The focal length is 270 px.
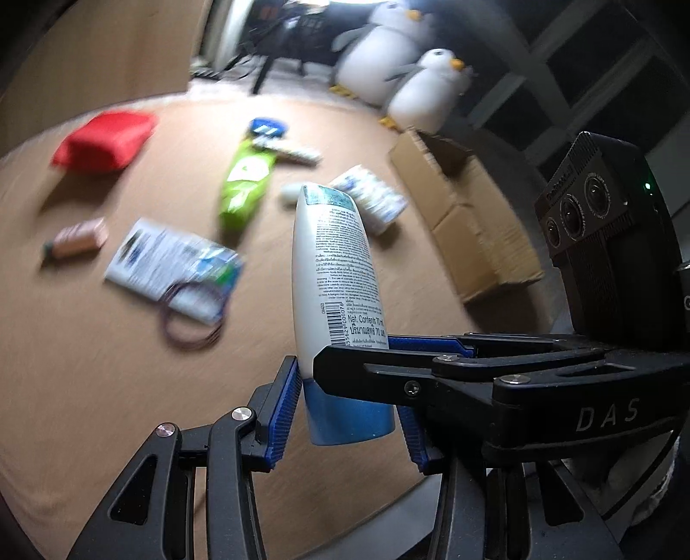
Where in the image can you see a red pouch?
(104, 140)

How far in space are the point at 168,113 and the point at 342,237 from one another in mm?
346

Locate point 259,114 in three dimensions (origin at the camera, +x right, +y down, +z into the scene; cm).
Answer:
(-12.6, -26.0, 30.7)

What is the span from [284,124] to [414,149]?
0.188 meters

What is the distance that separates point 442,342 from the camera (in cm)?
13.2

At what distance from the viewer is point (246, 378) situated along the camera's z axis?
0.571ft

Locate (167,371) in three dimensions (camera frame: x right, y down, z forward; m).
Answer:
(-0.125, 0.055, 0.150)

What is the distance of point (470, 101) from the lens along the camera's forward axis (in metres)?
0.716

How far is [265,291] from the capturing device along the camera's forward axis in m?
0.209

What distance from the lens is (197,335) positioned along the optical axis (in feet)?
0.559

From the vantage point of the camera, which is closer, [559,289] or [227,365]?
[227,365]

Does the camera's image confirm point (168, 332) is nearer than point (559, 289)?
Yes

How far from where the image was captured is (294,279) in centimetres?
13.5

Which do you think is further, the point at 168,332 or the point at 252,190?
the point at 252,190

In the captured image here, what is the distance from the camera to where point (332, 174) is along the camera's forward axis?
30.5 centimetres

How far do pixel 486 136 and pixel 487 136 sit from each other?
25 millimetres

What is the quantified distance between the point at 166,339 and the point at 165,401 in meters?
0.045

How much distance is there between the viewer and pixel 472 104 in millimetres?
731
